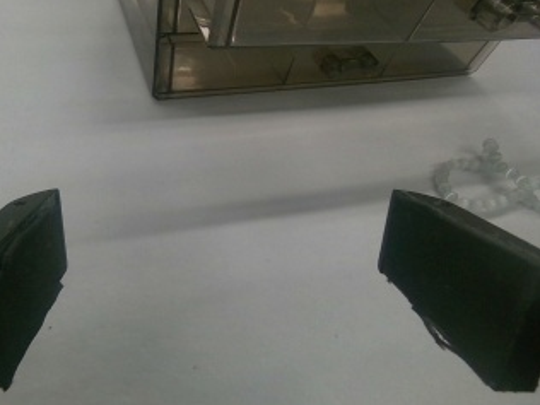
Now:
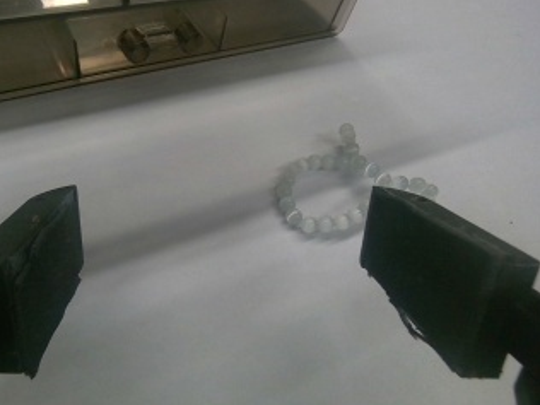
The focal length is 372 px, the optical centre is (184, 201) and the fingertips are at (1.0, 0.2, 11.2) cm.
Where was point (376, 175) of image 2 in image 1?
[515, 177]
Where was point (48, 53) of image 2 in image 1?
[271, 64]
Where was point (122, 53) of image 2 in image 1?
[320, 70]
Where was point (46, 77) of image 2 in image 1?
[264, 81]
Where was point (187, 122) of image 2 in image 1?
[361, 125]
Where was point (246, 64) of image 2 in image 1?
[399, 88]
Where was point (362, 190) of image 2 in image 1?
[499, 188]
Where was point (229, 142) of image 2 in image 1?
[394, 142]
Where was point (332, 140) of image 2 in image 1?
[472, 151]
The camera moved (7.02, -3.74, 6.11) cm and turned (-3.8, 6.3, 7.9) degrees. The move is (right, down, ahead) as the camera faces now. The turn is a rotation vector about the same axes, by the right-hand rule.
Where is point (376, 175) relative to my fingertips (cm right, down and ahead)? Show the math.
In image 1: (515, 177)
Lens distortion: small
Corrected for the turn = (515, 177) rotated by (3.8, -6.3, -7.9) degrees = (443, 116)
Parallax in x = 443 - 376 = 67 px
Pixels from centre = 443 - 184 = 259 px
Depth = (focal length · move right - pixels from centre · move ahead) / parallax = (372 · 7.02 - 259 · 6.11) / 67 = (2611.44 - 1582.49) / 67 = 1028.95 / 67 = 15.4 cm
Right of the camera = (x - centre x) · depth / focal length = (376 - 184) · 15.4 / 372 = 7.9 cm
Down from the camera = (y - centre y) · depth / focal length = (175 - 201) · 15.4 / 372 = -1.1 cm
Offset = (right, down, depth) - fingertips = (7.9, -1.1, 15.4) - (1.0, 0.2, 11.2) = (6.9, -1.3, 4.2) cm
Between the fingers? no
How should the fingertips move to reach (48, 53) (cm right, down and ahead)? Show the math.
In image 1: (271, 64)
Lens distortion: small
Corrected for the turn = (271, 64) rotated by (3.8, -6.3, -7.9) degrees = (209, 30)
Parallax in x = 209 - 48 = 161 px
Pixels from centre = 209 - 184 = 25 px
Depth = (focal length · move right - pixels from centre · move ahead) / parallax = (372 · 7.02 - 25 · 6.11) / 161 = (2611.44 - 152.75) / 161 = 2458.69 / 161 = 15.3 cm
Right of the camera = (x - centre x) · depth / focal length = (48 - 184) · 15.3 / 372 = -5.6 cm
Down from the camera = (y - centre y) · depth / focal length = (53 - 201) · 15.3 / 372 = -6.1 cm
Offset = (right, down, depth) - fingertips = (-5.6, -6.1, 15.3) - (1.0, 0.2, 11.2) = (-6.6, -6.3, 4.1) cm
Between the fingers? no
